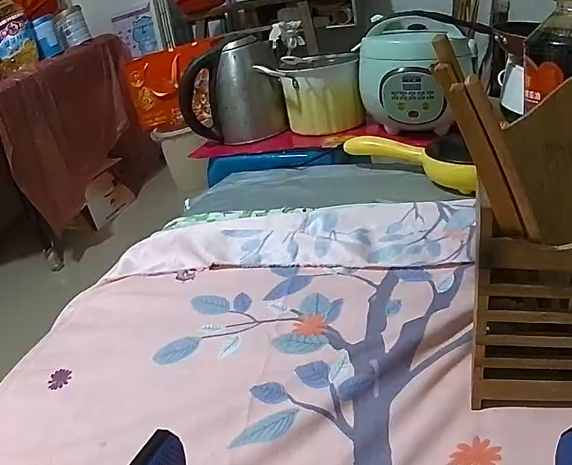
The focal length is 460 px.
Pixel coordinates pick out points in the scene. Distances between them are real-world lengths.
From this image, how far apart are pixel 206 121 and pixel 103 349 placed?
669 mm

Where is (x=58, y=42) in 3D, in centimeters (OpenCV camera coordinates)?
(-91.5, -76.4, 155.6)

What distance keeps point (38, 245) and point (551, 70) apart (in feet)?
7.135

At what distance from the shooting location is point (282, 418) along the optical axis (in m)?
0.273

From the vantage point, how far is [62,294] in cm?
154.1

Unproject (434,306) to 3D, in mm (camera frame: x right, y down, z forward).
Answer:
(115, 57, 343)

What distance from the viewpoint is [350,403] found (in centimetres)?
27.3

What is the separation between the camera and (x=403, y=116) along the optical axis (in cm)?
78.0

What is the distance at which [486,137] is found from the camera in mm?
173

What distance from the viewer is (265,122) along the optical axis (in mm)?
928

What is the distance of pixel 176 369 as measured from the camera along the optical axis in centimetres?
33.9

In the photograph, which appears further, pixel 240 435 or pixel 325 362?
pixel 325 362

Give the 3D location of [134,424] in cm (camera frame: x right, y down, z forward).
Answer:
(-11.1, 12.8, 29.1)

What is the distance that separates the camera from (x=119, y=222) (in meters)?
1.929

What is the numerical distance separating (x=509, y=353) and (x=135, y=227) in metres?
1.776

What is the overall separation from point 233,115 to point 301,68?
170 millimetres

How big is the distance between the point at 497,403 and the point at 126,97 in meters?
2.000

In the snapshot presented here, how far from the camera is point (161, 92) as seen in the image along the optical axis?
6.103 feet

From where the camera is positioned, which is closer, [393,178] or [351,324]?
[351,324]

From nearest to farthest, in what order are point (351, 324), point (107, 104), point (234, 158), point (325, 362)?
point (325, 362), point (351, 324), point (234, 158), point (107, 104)

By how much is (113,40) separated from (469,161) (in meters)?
1.800

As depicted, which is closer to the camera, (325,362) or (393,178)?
(325,362)

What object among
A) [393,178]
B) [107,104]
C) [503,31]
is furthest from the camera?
[107,104]
